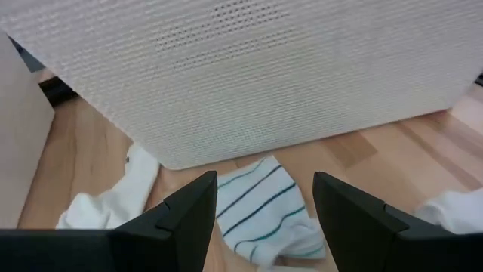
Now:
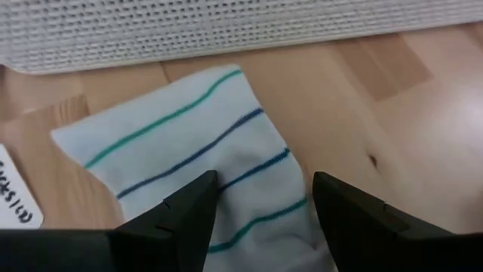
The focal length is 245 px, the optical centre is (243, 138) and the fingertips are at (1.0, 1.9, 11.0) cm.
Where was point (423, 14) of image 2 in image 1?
[369, 117]
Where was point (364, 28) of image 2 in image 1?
[337, 129]
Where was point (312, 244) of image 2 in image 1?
[310, 227]
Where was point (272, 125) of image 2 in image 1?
[286, 173]
